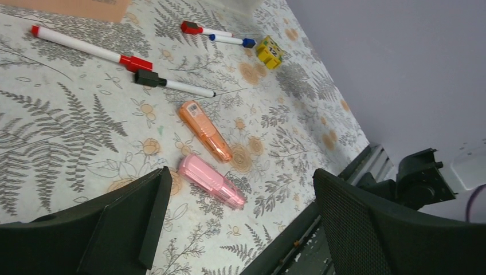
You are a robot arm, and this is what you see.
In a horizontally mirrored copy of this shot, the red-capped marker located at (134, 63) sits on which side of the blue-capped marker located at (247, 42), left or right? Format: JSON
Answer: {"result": "right"}
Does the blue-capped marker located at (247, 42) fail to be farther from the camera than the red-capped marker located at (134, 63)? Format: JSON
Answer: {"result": "no"}
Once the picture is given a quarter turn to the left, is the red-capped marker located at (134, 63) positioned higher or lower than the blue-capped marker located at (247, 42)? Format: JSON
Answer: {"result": "lower"}
